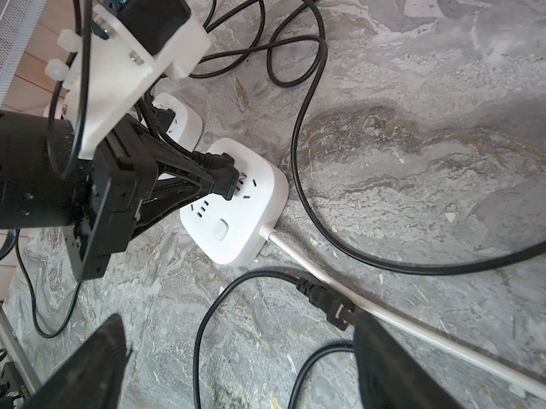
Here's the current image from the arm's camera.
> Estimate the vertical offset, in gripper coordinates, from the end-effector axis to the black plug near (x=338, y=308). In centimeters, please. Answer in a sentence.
The up/down move of the end effector in its own frame that lines it up with the black plug near (x=338, y=308) is 8 centimeters down.
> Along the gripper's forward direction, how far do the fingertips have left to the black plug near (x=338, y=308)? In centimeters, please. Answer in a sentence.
In the pointing direction, the distance still to close between the jaws and the black plug near (x=338, y=308) is 7 centimeters.
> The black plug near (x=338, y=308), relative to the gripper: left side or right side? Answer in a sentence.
With respect to the fingers, the black plug near (x=338, y=308) is located on the right.
